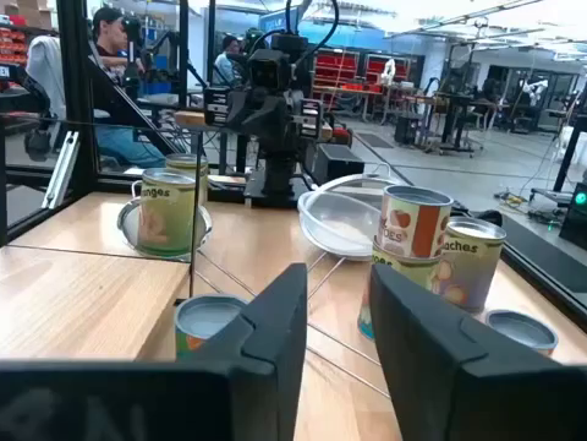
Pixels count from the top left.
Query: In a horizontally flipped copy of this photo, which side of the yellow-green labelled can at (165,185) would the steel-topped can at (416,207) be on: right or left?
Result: Left.
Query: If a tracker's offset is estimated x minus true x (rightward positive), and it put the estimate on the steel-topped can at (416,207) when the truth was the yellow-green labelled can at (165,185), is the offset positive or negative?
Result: Positive.
